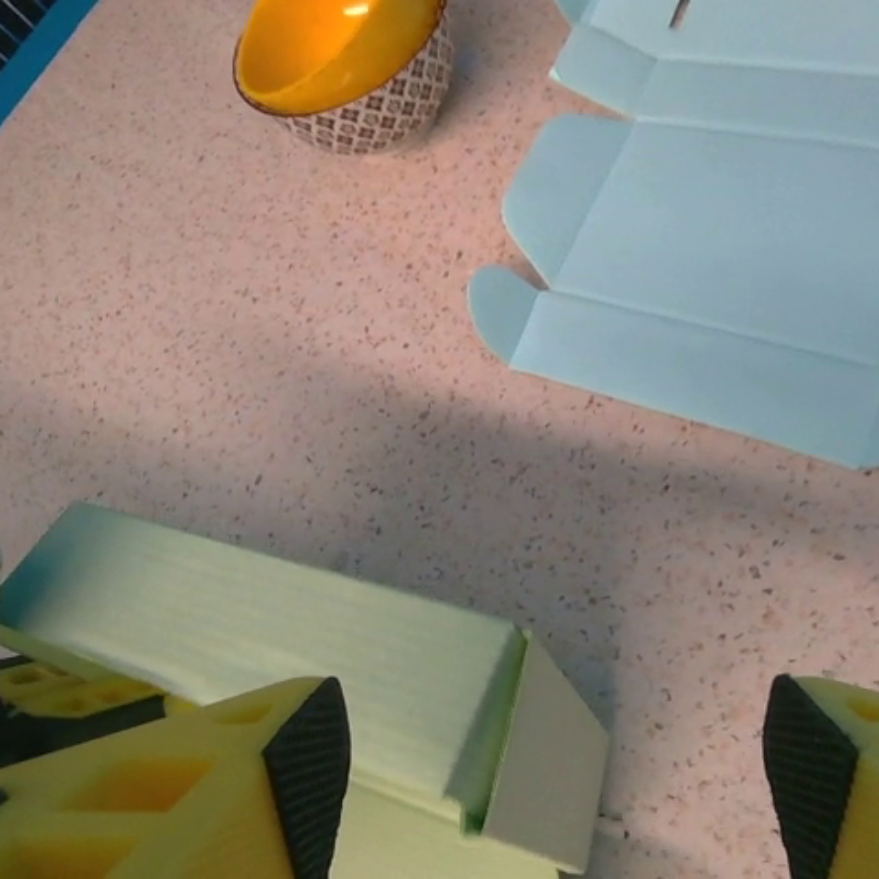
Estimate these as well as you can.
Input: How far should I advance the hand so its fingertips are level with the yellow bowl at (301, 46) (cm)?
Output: Roughly 35.4 cm ahead of the tips.
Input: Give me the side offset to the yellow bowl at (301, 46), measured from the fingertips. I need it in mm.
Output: Around 130 mm to the left.
